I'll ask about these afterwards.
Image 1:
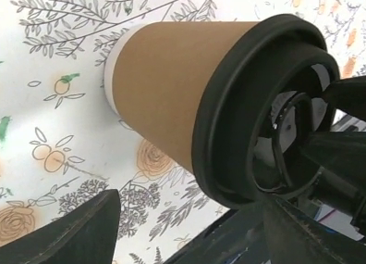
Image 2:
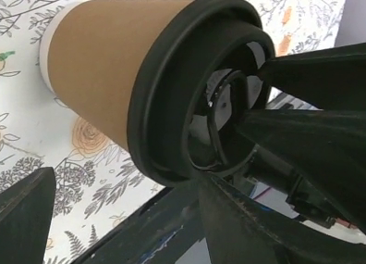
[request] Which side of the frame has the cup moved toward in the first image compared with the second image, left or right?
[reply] Right.
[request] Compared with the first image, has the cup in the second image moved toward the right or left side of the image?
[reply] Left.
